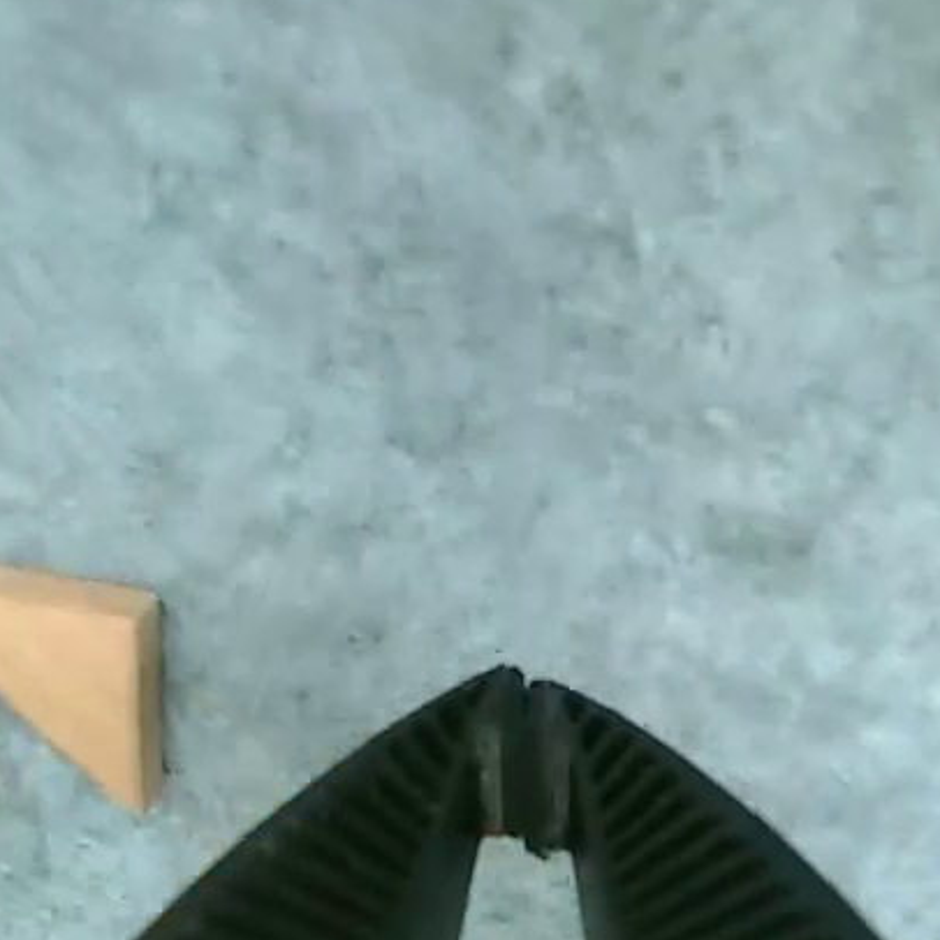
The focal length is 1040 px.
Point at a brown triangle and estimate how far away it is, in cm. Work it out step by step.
Pixel: (40, 651)
Edge pixels: (3, 697), (104, 582)
Size in pixels = sqrt((104 - 3)^2 + (697 - 582)^2) = 153 px
Real size: about 2.0 cm
Distance from the camera = focal length * real size / size in pixels = 1040 * 2.0 / 153 = 13.6 cm
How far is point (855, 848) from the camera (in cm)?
15.4
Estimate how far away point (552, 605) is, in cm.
13.7
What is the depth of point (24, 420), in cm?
12.8
